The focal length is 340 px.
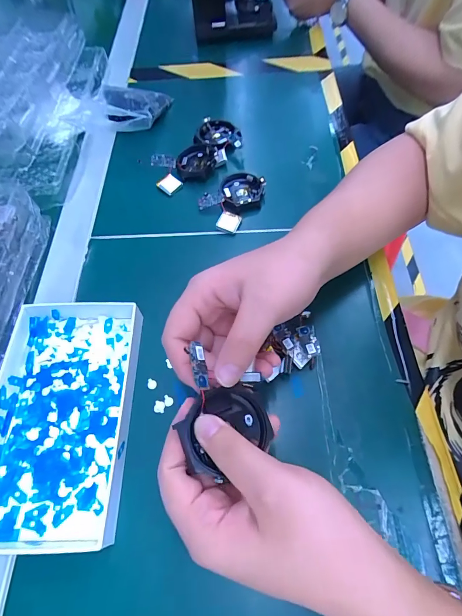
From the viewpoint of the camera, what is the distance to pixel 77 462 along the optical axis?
25.1cm

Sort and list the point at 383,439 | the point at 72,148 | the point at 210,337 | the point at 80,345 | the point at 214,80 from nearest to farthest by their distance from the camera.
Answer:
the point at 210,337
the point at 383,439
the point at 80,345
the point at 72,148
the point at 214,80

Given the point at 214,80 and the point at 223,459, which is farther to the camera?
the point at 214,80

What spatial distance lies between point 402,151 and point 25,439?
390mm

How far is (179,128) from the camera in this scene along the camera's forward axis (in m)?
0.481

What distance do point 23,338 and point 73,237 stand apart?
0.128 m

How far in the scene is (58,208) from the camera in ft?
1.252

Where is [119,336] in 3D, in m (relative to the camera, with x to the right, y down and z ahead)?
(-0.099, 0.026, 0.297)

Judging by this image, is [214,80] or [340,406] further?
[214,80]

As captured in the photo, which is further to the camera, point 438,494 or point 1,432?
point 1,432

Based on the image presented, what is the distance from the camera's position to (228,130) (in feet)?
1.405

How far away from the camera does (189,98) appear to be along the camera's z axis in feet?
1.587

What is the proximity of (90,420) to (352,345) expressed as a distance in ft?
0.736

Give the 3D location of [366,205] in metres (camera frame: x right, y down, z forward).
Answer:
(0.110, -0.083, 0.272)

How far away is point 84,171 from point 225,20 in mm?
342

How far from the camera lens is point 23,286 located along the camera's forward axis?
0.321 m

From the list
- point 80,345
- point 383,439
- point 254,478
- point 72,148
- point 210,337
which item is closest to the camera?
point 254,478

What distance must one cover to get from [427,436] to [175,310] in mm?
207

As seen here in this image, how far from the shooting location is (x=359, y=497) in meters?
0.233

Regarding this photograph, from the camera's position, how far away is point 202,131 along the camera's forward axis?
424 millimetres

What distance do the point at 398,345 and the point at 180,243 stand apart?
23.2 centimetres

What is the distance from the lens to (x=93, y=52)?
1.640 ft

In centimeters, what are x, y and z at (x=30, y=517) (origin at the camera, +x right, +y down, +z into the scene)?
(-14.0, 14.6, 23.5)
